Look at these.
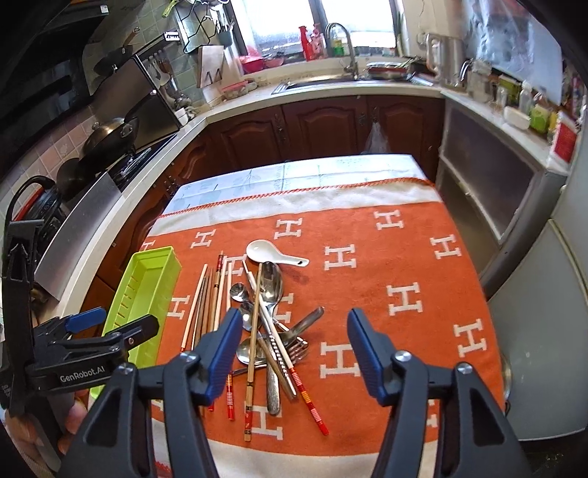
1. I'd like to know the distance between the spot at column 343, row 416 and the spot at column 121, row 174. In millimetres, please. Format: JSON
{"result_mm": 825}
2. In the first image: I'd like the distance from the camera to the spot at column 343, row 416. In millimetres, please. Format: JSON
{"result_mm": 195}
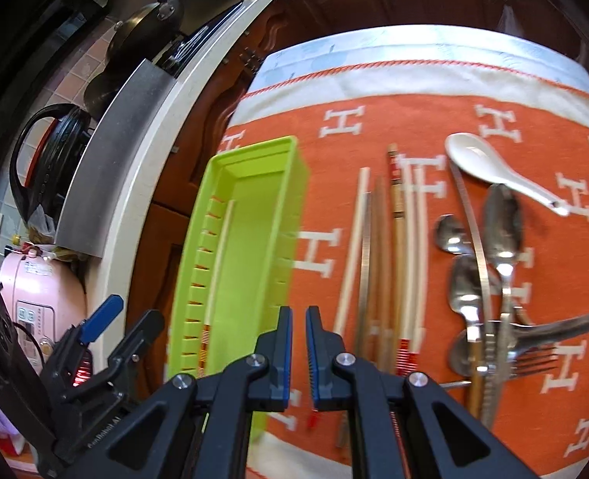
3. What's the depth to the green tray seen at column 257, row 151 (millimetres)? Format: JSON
{"result_mm": 234}
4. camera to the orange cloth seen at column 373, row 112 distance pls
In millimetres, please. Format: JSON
{"result_mm": 223}
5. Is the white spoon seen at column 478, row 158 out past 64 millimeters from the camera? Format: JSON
{"result": true}
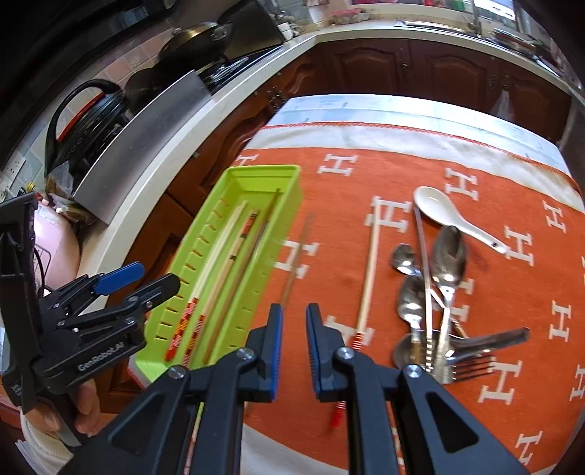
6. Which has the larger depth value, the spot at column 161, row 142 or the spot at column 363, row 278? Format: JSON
{"result": "spot at column 161, row 142"}
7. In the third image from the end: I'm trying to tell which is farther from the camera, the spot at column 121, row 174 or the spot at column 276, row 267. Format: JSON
{"result": "spot at column 121, row 174"}
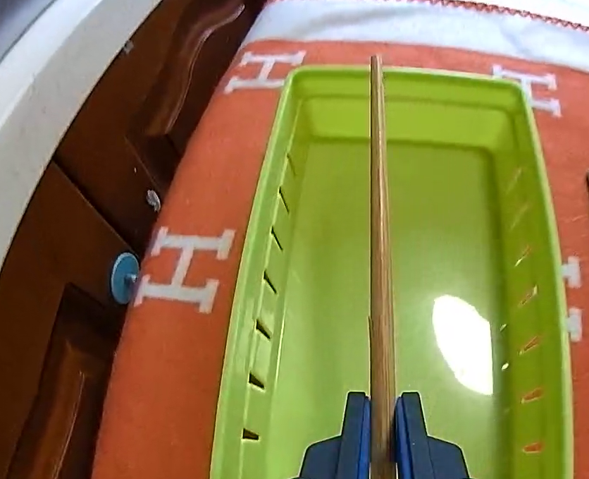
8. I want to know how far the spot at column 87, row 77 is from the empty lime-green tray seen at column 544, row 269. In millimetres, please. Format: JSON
{"result_mm": 243}
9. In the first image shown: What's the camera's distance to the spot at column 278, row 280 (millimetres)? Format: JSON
{"result_mm": 311}
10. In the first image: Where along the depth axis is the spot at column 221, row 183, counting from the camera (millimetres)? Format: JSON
{"result_mm": 562}
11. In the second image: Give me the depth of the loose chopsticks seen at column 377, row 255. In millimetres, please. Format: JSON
{"result_mm": 184}
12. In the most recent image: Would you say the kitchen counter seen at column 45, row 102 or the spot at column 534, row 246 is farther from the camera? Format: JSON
{"result": "kitchen counter seen at column 45, row 102"}
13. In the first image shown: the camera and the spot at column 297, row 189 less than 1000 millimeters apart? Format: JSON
{"result": true}
